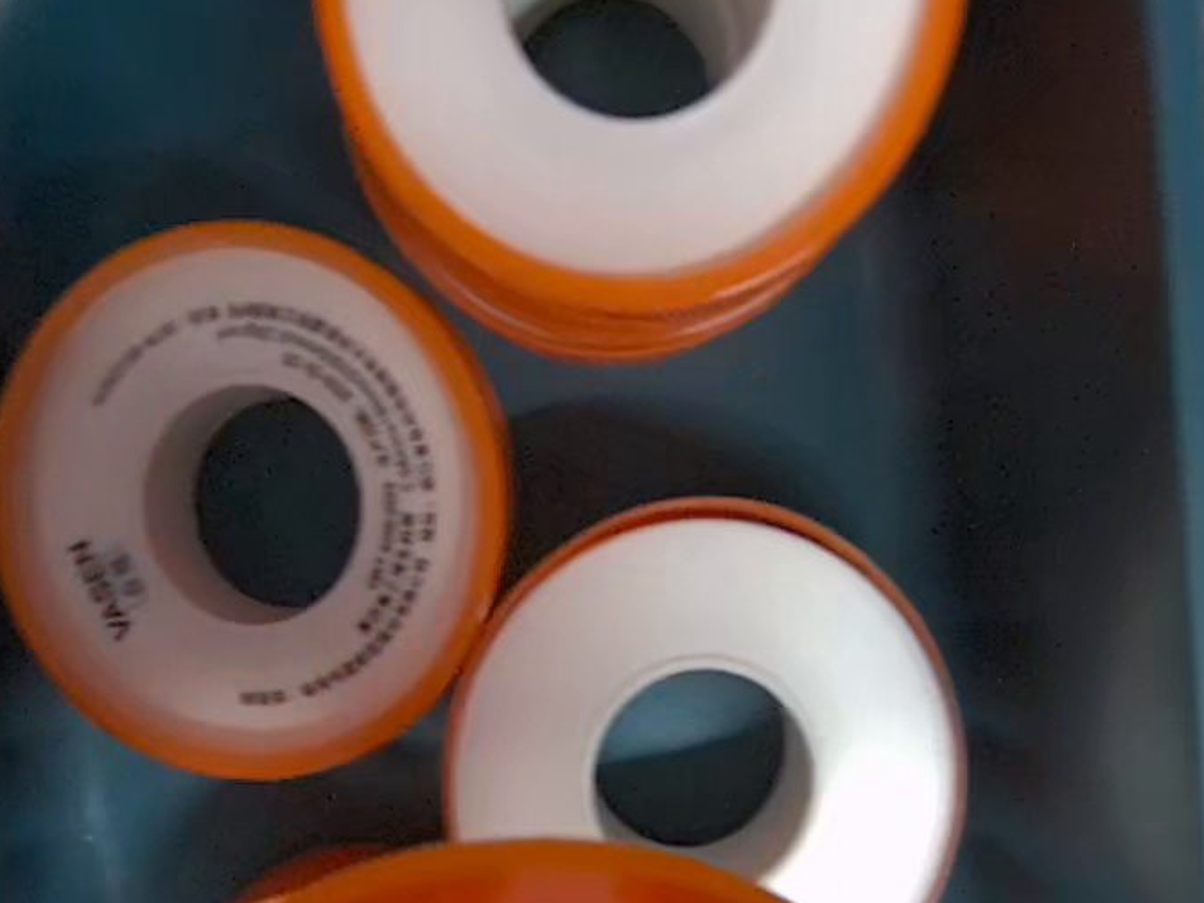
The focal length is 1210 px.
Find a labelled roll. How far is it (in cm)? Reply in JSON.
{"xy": [221, 316], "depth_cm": 16.0}
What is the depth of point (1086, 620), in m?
0.145
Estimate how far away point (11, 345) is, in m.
0.184
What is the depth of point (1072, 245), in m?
0.137
